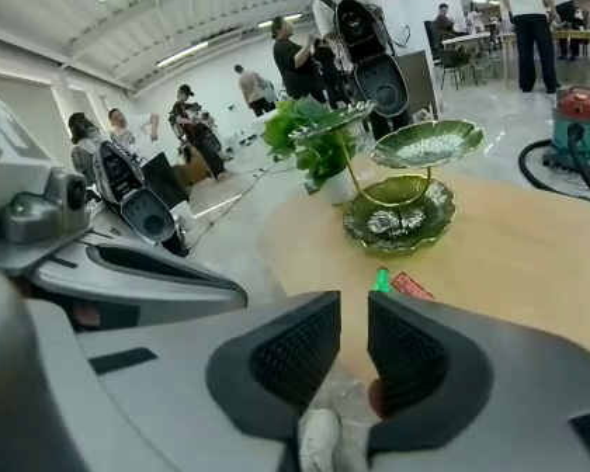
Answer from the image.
Input: Say how far the surface at (188, 129) is from the dish at pixel (396, 212). Use m.
Output: 3.60
Input: how far behind the dish at pixel (396, 212), depth-wise, is the surface at (540, 132)? Use m.
Output: 0.32
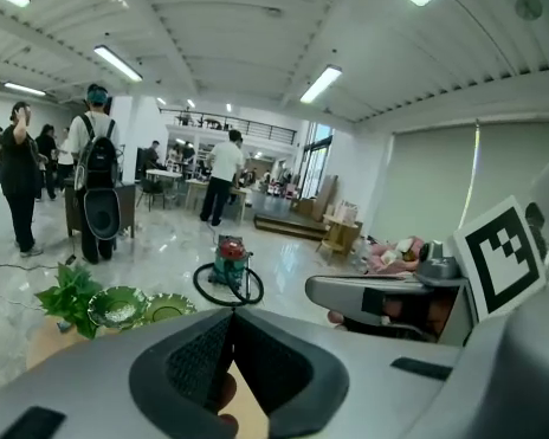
Input: Say how far the surface at (337, 97) is from the red vacuum cleaner at pixel (231, 266). Use m.
Output: 3.49
Input: how far behind the surface at (355, 278), depth-wise, is the red vacuum cleaner at pixel (231, 266)? Use m.
Output: 1.45
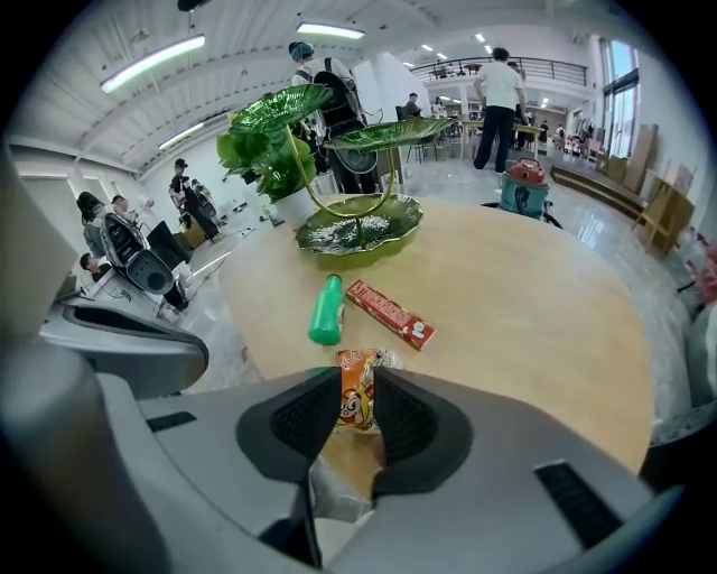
Input: Say how far the surface at (362, 418) is from the orange snack packet at pixel (356, 391). Use m.
Output: 0.02
Input: how far behind the surface at (331, 372), depth-wise, is the surface at (446, 238)? Use m.
Output: 0.16
